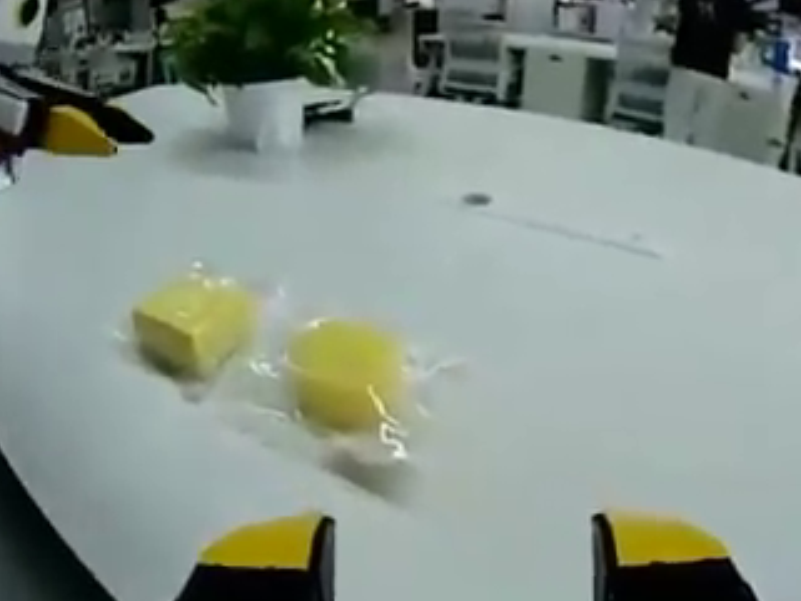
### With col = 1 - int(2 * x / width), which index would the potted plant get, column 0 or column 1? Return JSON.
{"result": "column 1"}

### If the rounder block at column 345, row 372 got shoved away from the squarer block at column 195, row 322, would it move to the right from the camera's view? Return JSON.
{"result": "yes"}

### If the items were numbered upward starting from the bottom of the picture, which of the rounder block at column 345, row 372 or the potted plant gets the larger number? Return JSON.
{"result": "the potted plant"}

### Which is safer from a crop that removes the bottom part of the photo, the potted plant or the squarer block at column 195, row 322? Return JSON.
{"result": "the potted plant"}

